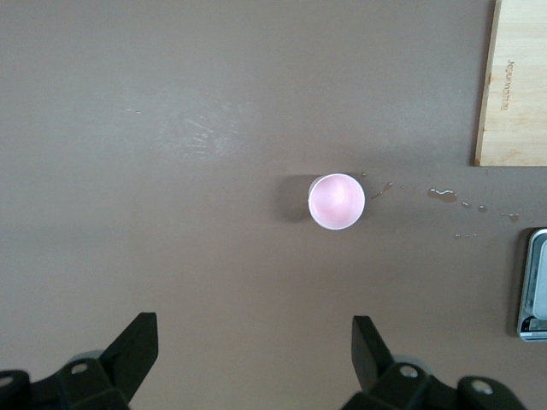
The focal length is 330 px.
Q: will need to grip the pink cup, how wide is it
Use centimeters.
A: 8.2 centimetres.
Q: Estimate the camera's range to the pink cup. Use centimeters.
A: 51.5 centimetres.
